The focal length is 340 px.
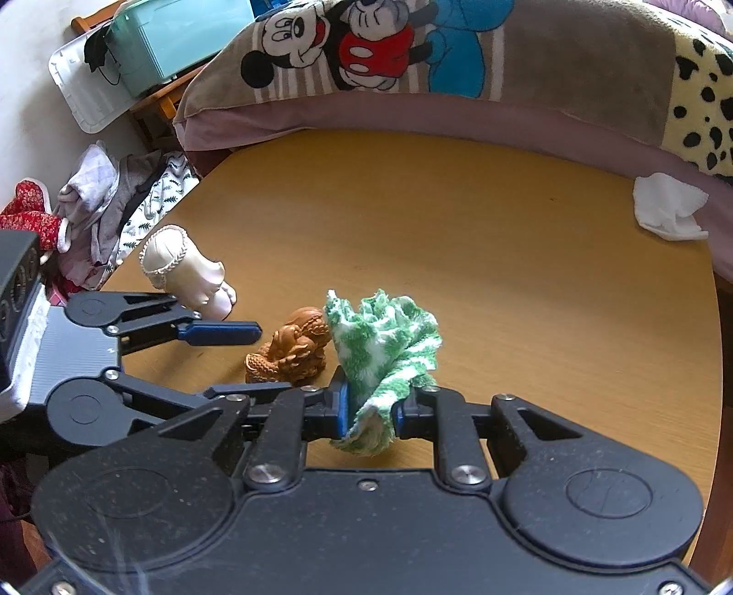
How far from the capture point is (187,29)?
26.48 inches

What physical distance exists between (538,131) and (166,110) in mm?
975

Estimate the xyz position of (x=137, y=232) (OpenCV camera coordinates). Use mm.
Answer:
(-652, -175, 781)

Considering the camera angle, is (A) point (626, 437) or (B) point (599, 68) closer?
(A) point (626, 437)

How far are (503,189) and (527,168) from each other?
0.153 feet

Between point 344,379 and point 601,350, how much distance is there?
0.561 feet

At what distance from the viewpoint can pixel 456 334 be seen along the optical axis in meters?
0.214

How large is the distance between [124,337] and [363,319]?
0.474 feet

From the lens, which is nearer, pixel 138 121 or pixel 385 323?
pixel 385 323

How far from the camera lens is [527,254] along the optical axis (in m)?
0.241

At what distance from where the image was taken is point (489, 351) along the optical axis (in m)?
0.202

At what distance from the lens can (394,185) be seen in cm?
32.4

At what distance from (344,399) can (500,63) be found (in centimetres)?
32.8

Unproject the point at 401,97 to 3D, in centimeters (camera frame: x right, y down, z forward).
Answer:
(3.6, -22.8, 34.5)

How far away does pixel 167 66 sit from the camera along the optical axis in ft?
2.274

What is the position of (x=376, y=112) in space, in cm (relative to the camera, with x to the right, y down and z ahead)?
(0.8, -22.6, 37.9)

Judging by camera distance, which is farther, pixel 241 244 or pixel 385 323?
pixel 241 244

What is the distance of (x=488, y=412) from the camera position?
92 millimetres

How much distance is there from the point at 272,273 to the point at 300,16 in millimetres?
325

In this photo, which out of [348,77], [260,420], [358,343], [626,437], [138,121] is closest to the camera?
[260,420]

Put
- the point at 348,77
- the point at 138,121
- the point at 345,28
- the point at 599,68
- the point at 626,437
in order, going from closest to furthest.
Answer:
the point at 626,437 → the point at 599,68 → the point at 345,28 → the point at 348,77 → the point at 138,121

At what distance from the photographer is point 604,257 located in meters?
0.223

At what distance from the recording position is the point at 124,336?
15.6cm
